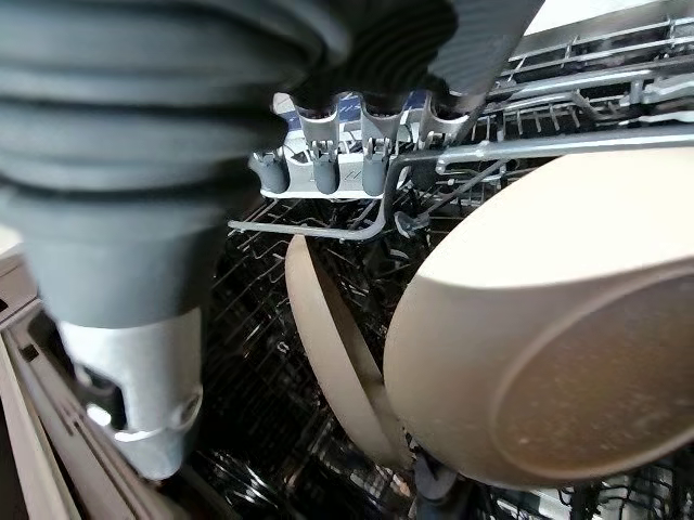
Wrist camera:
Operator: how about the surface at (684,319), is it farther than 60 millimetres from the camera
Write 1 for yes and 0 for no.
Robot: 1
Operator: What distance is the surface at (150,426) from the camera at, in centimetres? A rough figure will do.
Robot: 8 centimetres, roughly.
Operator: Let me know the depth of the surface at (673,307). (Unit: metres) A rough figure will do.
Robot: That's 0.15 metres.
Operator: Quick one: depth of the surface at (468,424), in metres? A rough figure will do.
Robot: The depth is 0.20 metres.
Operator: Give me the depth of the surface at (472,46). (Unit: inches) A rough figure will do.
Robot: Roughly 3 inches from the viewpoint.
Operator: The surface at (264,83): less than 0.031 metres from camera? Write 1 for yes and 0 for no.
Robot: 0
